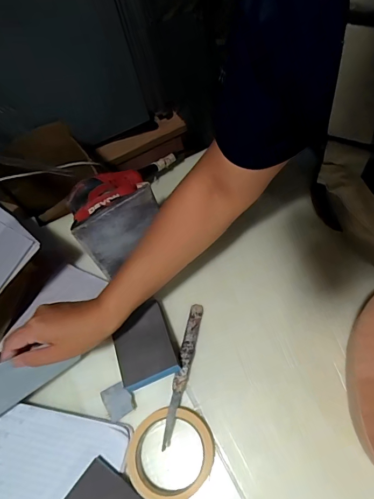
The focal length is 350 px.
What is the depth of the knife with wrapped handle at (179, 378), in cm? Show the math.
Edge pixels: (197, 304), (163, 452)
Real size ≈ 19.7 cm
Size in pixels = √((197 - 163)² + (452 - 304)²) = 152 px
Depth = focal length · real size / size in pixels = 350 · 19.7 / 152 = 45.4 cm
